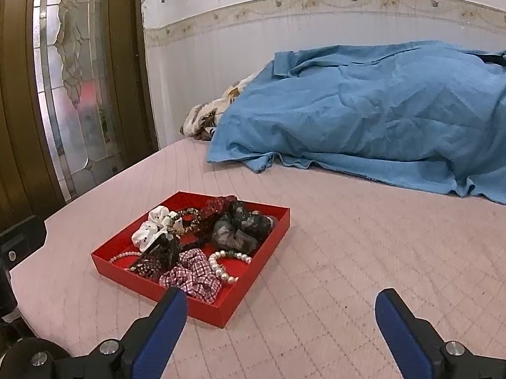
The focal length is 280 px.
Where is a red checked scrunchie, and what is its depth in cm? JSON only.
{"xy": [196, 278], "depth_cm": 32.2}
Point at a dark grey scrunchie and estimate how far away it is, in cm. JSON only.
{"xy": [237, 232], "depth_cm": 38.7}
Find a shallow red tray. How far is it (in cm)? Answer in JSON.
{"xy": [201, 313], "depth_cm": 28.3}
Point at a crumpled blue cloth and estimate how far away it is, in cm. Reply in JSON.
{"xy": [384, 117], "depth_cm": 61.5}
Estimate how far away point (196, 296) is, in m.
0.304
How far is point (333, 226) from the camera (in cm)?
46.8
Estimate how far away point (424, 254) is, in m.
0.385
